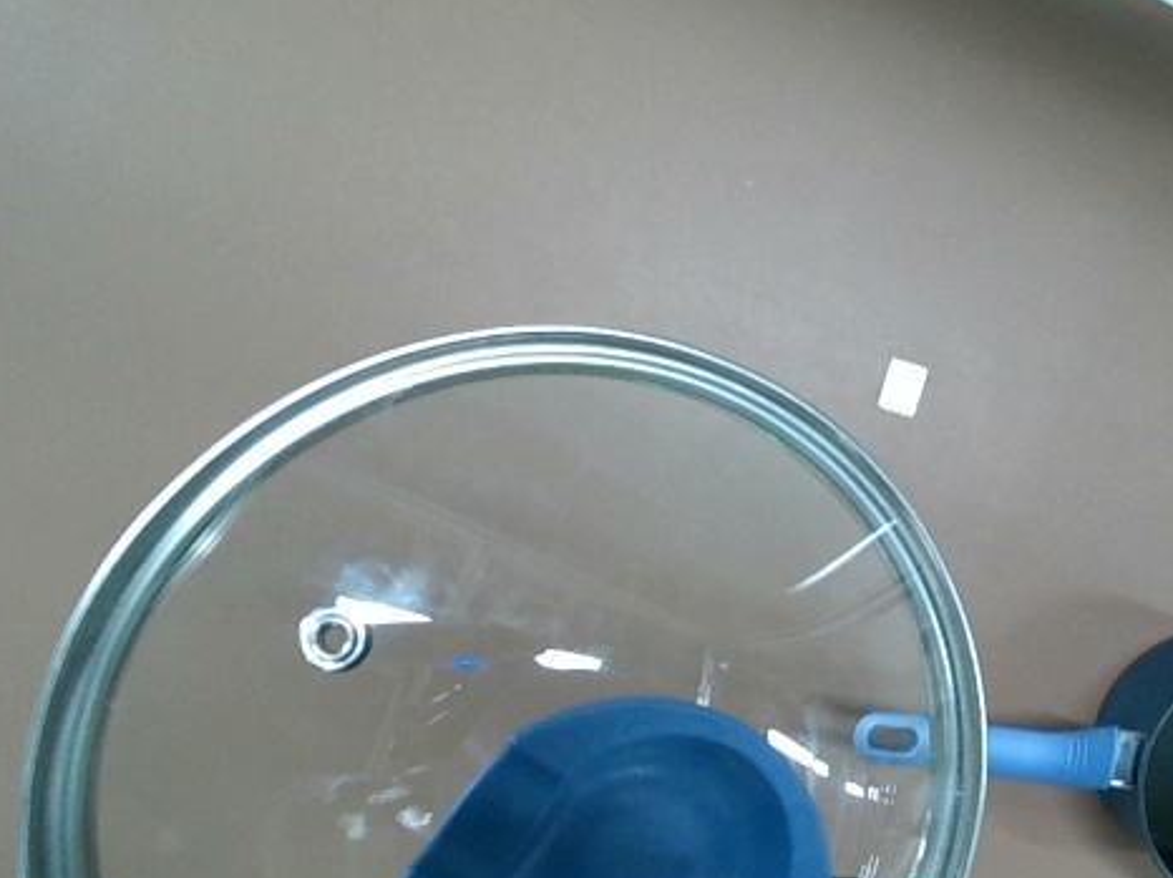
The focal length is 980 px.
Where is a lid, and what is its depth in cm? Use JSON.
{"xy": [474, 537], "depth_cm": 49.3}
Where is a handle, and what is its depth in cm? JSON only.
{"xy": [1093, 758], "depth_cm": 56.2}
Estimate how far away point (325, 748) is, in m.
0.505
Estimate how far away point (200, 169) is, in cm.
59.0
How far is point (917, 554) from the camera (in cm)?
20.0
